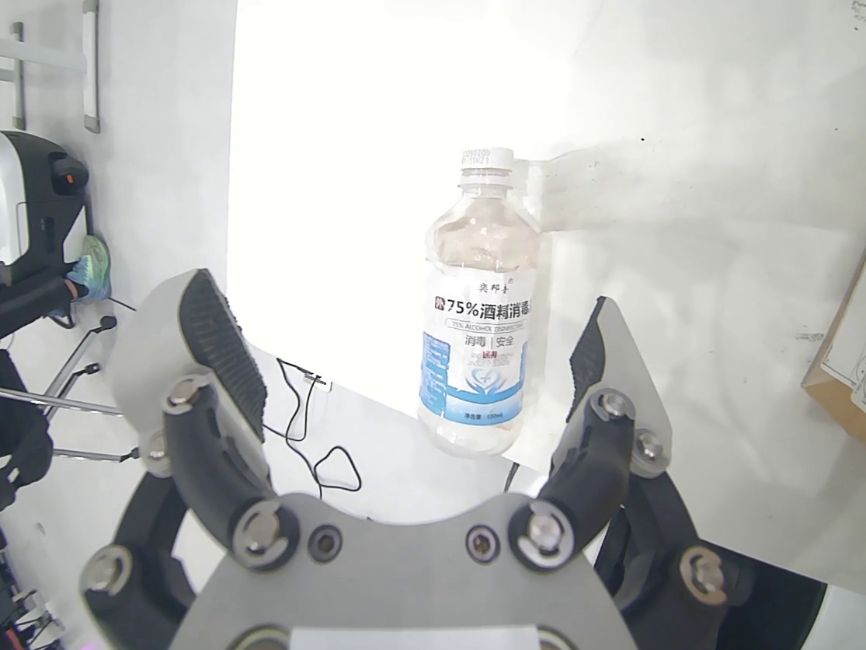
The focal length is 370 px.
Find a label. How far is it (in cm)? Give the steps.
Location: (475, 328)
Endpoints: (471, 425), (480, 269)
Size in pixels = sqrt((480 - 471)**2 + (425 - 269)**2) = 156 px
True size ~ 9.0 cm
Distance = focal length * true size / size in pixels = 370 * 9.0 / 156 = 21.3 cm
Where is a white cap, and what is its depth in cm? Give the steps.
Location: (482, 157)
Endpoints: (461, 157), (512, 159)
Size in pixels = sqrt((512 - 461)**2 + (159 - 157)**2) = 51 px
True size ~ 2.7 cm
Distance = focal length * true size / size in pixels = 370 * 2.7 / 51 = 19.6 cm
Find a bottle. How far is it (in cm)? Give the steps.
Location: (482, 248)
Endpoints: (471, 457), (487, 148)
Size in pixels = sqrt((487 - 471)**2 + (457 - 148)**2) = 309 px
True size ~ 17.4 cm
Distance = focal length * true size / size in pixels = 370 * 17.4 / 309 = 20.8 cm
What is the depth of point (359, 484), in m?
1.178
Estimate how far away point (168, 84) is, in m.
1.177
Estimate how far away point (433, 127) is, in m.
0.252
